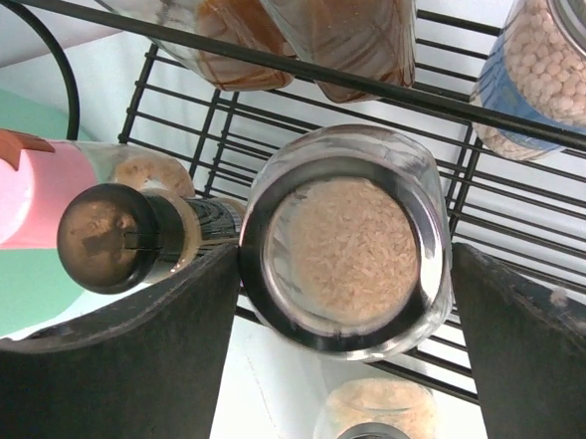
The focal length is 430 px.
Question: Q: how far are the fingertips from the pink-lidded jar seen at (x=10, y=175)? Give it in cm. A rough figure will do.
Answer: 13

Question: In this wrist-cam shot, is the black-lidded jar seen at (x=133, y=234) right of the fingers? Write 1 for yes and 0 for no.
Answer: 0

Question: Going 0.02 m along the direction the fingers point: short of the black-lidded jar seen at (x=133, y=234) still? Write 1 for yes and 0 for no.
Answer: 0

